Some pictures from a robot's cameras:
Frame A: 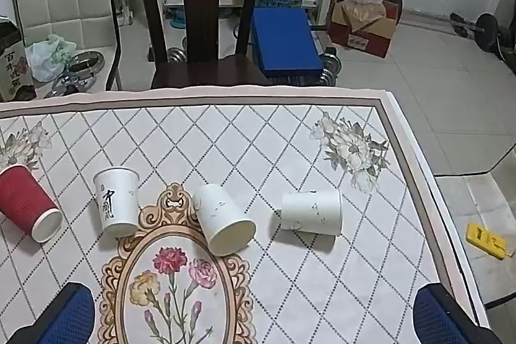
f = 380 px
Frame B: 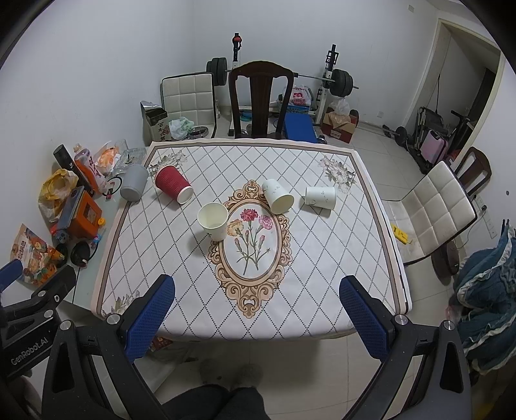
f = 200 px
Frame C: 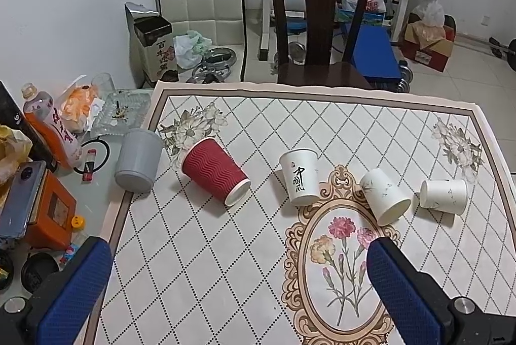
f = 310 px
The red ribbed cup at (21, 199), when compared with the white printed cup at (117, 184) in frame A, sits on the left.
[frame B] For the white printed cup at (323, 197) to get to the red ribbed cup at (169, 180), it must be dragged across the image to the left.
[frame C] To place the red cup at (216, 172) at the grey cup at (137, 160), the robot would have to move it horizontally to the left in the image.
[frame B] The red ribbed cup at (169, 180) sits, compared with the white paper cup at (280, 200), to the left in the photo.
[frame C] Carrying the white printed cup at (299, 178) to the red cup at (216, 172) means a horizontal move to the left in the frame.
